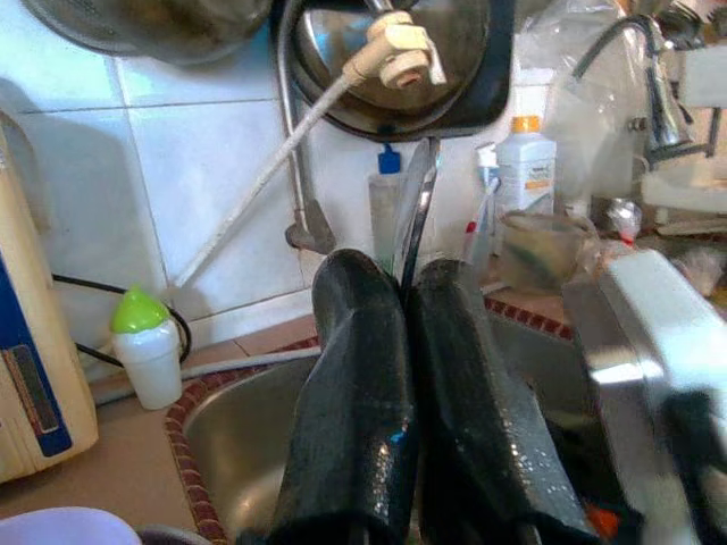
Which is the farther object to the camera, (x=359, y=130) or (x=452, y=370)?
(x=359, y=130)

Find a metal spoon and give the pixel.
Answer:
(417,210)

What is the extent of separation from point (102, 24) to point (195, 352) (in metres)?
0.340

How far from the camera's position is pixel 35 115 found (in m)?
0.416

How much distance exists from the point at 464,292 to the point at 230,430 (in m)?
0.437

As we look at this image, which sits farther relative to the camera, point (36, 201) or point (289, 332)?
point (289, 332)

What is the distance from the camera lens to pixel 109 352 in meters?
0.474

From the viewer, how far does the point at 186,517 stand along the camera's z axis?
30.9cm

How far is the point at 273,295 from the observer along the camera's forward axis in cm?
58.3

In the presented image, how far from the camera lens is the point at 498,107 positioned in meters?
0.671

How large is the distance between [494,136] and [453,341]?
72.5cm

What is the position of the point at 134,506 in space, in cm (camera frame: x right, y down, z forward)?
(-16.3, 16.3, 31.9)

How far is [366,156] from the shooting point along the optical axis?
0.622 m

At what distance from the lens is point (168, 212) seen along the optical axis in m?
0.495

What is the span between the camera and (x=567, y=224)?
2.010 ft

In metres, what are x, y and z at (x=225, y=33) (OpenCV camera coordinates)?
(-0.130, -0.222, 0.416)

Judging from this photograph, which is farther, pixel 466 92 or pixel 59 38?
pixel 466 92
